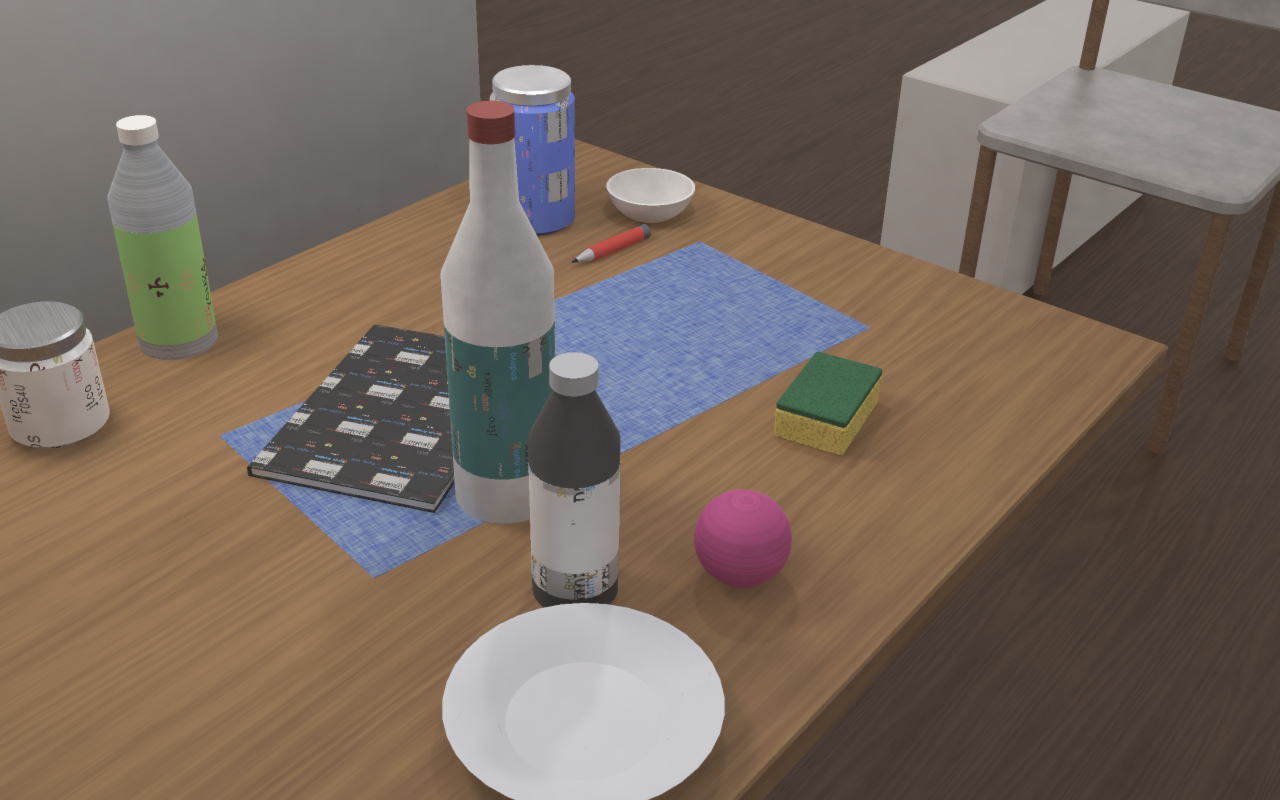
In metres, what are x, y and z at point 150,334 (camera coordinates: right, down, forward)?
(-0.415, -0.055, 1.143)

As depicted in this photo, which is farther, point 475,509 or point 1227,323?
point 1227,323

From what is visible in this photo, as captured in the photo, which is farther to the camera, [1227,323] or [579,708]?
[1227,323]

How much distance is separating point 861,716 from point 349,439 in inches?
36.63

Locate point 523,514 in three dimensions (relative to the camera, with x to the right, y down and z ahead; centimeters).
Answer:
(-8.5, 8.3, 98.0)

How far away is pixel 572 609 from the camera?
2.876 feet

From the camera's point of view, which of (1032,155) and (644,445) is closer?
(644,445)

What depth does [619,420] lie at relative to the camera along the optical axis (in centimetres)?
109.3

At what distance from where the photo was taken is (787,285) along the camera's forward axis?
1290mm

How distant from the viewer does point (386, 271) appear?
4.252 feet

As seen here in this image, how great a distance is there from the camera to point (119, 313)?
4.491 feet

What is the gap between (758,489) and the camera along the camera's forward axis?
40.20 inches

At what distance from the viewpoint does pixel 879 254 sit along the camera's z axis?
134.8 cm

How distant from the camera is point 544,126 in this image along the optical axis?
129.7cm

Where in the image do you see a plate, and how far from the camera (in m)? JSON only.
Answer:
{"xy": [583, 705], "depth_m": 0.829}

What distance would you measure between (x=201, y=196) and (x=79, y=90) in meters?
0.179

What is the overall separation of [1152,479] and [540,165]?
130.4cm

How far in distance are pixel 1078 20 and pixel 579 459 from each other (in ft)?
7.582
